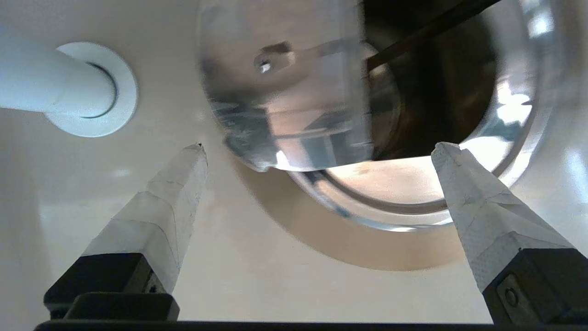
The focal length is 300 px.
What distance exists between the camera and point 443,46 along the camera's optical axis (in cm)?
25.0

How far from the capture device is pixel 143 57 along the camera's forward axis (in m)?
0.20

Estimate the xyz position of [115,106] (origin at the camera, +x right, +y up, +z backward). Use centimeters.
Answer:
(-12.0, 4.2, -19.9)

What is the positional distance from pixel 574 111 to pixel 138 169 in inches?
14.76

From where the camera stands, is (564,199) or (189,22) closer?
(189,22)

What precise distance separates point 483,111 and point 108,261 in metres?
0.28

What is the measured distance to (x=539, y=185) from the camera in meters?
0.27

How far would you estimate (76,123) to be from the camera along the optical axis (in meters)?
0.20

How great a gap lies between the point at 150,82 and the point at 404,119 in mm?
199

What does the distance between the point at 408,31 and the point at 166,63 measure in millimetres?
192

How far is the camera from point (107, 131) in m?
0.20

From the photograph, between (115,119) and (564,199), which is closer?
(115,119)

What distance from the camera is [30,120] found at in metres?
0.19

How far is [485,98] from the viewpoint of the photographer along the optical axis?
25.2cm

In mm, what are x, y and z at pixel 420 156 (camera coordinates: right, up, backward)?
(103, 10, -243)

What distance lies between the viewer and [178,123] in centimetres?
21.0

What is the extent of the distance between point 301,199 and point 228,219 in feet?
0.18

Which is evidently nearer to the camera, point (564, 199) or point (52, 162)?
point (52, 162)

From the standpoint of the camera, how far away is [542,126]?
0.863ft

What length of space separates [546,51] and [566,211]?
0.15 meters

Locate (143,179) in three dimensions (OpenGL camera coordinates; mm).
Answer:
(-106, -8, -209)
